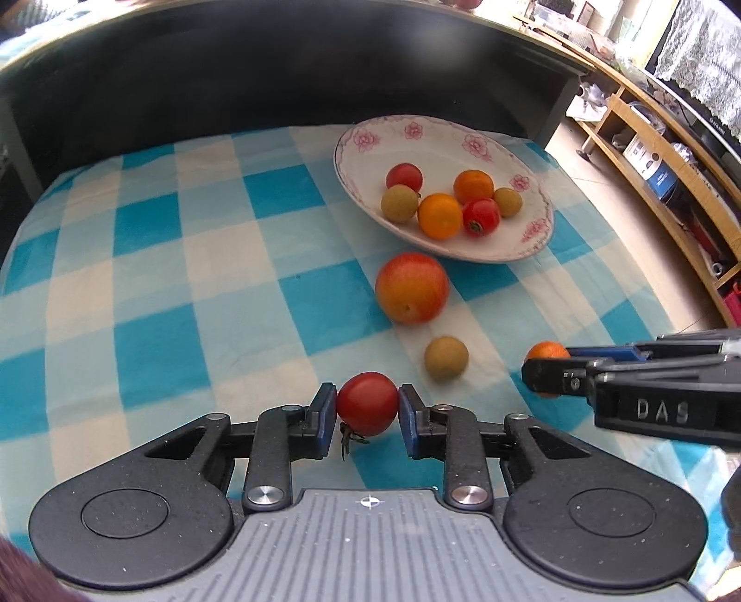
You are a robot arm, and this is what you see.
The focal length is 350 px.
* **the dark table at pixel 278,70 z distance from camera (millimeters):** 237
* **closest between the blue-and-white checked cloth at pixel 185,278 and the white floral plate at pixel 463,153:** blue-and-white checked cloth
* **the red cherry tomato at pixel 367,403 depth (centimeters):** 14
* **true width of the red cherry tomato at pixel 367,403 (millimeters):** 26
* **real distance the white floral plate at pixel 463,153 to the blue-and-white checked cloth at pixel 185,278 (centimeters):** 26
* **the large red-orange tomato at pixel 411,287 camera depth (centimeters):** 18
